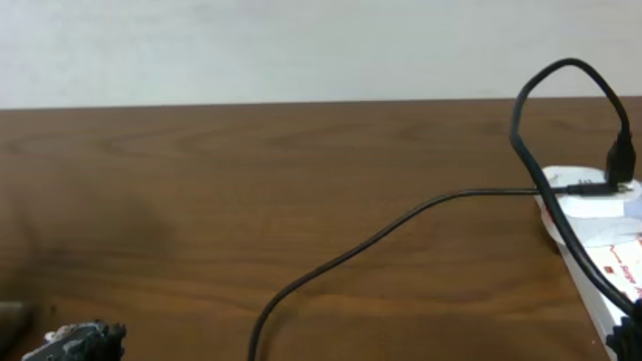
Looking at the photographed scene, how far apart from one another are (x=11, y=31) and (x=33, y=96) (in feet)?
0.269

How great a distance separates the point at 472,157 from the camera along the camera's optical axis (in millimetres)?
468

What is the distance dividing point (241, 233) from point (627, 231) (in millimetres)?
276

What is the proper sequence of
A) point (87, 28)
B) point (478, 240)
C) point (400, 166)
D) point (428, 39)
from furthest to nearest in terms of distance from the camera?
point (87, 28) → point (428, 39) → point (400, 166) → point (478, 240)

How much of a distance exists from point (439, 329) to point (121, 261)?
0.236 meters

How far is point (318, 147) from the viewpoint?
0.507 metres

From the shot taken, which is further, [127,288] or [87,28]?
[87,28]

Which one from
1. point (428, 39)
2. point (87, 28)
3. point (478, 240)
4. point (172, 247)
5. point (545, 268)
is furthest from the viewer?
point (87, 28)

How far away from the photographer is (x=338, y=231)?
1.285 ft

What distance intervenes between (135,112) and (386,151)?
1.050 ft

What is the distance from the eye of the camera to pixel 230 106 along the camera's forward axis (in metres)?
0.612

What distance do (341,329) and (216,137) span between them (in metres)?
0.301

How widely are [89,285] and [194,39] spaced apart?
32.1 cm

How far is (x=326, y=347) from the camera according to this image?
298mm

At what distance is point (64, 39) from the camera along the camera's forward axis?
1.987 feet

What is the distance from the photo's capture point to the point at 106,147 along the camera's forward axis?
0.545m

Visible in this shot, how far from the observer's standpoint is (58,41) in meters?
0.608

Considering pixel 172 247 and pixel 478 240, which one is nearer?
pixel 478 240

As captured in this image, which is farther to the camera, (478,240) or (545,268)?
(478,240)

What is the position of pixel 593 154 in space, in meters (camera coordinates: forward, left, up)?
(0.455, -0.256, 0.025)

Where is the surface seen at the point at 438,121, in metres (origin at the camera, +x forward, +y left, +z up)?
(0.538, -0.128, 0.064)

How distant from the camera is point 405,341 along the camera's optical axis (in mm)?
296

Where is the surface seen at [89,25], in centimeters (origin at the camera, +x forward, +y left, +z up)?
(59.2, 26.5, 17.8)
